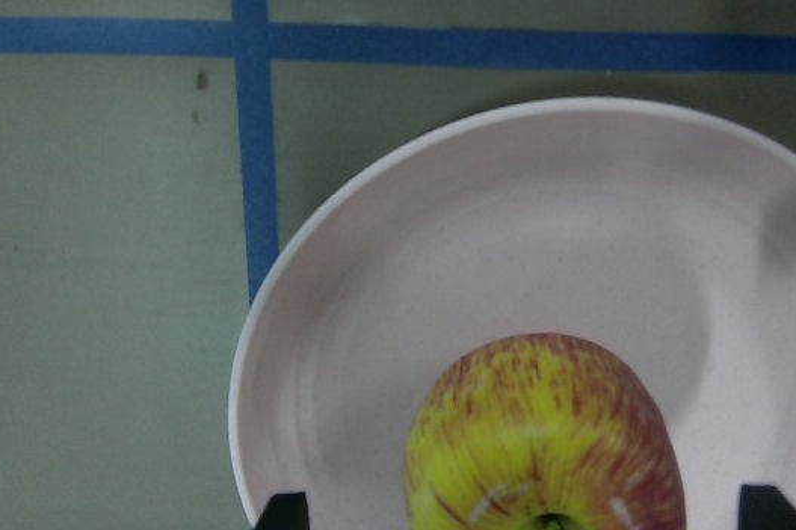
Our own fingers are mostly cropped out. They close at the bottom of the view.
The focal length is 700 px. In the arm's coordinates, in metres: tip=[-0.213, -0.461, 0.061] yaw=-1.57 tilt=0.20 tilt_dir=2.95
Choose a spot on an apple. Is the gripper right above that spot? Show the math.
Apple: at (544, 491)
Where the gripper would land: (517, 506)
Offset right in the image ≈ 0.005 m
Offset up in the image ≈ 0.009 m
Image right, in the arm's axes = (cos(yaw), sin(yaw)) = (cos(-1.57), sin(-1.57)) = (0.001, -1.000)
Image up, in the arm's axes = (-sin(yaw), cos(yaw)) = (1.000, 0.001)
Move = offset right × image right + offset up × image up = 0.005 × (0.001, -1.000) + 0.009 × (1.000, 0.001) = (0.009, -0.005) m
New position = tip + move = (-0.213, -0.461) + (0.009, -0.005) = (-0.204, -0.466) m
Distance to move = √(0.009² + (-0.005)²) = 0.010 m
Lined up (within 0.02 m)? 0.010 < 0.02, so yes
